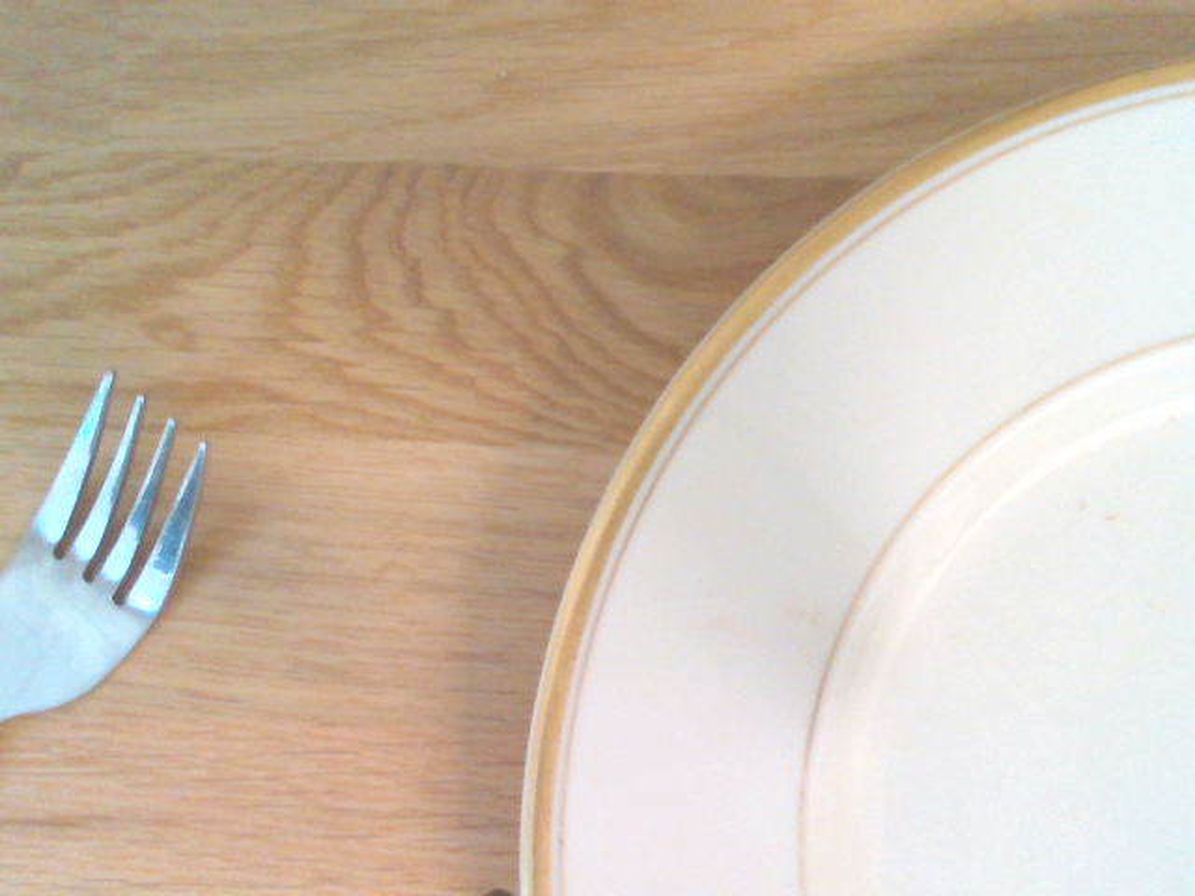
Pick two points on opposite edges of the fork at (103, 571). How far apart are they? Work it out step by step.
Actual size ~ 2.7 cm
Endpoints: (28, 532), (163, 603)
Size in the image = sqrt((163 - 28)**2 + (603 - 532)**2) = 153 px
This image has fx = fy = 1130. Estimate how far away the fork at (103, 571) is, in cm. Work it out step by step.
Distance = focal length * actual size / size in the image = 1130 * 2.7 / 153 = 19.9 cm
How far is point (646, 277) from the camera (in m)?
0.207
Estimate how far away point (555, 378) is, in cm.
20.6
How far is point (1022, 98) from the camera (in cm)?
20.9
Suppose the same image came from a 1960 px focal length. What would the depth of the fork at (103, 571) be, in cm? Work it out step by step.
Distance = focal length * actual size / size in the image = 1960 * 2.7 / 153 = 34.6 cm
